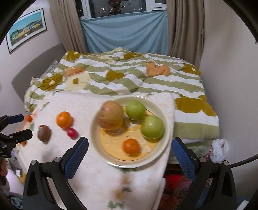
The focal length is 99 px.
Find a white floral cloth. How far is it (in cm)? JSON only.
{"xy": [129, 186], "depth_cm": 16.9}
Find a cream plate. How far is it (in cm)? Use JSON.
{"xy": [103, 155], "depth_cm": 19.7}
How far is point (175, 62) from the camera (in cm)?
84.9
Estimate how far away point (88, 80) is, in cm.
75.9
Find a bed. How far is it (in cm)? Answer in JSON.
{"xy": [129, 77], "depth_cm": 63.8}
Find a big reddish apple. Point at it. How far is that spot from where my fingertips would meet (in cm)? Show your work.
Where the fingertips would meet: at (130, 137), depth: about 12.9 cm
Big reddish apple: at (110, 117), depth: about 21.1 cm
Ahead = object depth - fingertip depth = 21.1 - 12.9 = 8.2 cm
Right of the fingertips: about -4.1 cm
Down from the fingertips: about -2.2 cm
Distance = sqrt(ahead^2 + right^2 + down^2) = sqrt(8.2^2 + (-4.1)^2 + (-2.2)^2) = 9.4 cm
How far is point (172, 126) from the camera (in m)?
0.240
